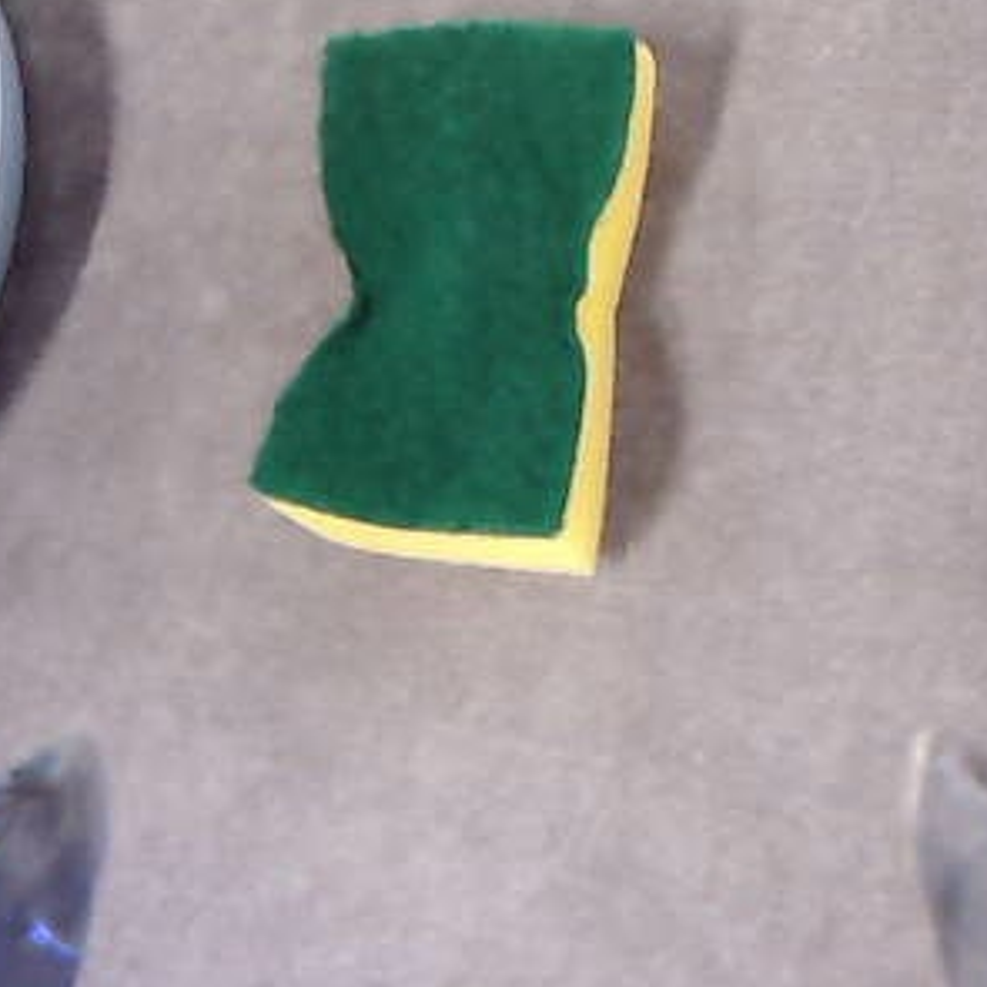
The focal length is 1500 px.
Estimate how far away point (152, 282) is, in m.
0.355
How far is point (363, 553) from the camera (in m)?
0.320
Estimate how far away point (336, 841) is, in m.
0.309
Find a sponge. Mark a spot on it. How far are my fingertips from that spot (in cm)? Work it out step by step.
Where the fingertips would meet: at (513, 775), depth ≈ 13.4 cm
Sponge: at (439, 436), depth ≈ 28.1 cm
Ahead = object depth − fingertip depth = 28.1 − 13.4 = 14.7 cm
Right of the fingertips ≈ -1.4 cm
Down from the fingertips ≈ -3.5 cm
Straight-line distance = √(ahead² + right² + down²) = √(14.7² + (-1.4)² + (-3.5)²) = 15.2 cm
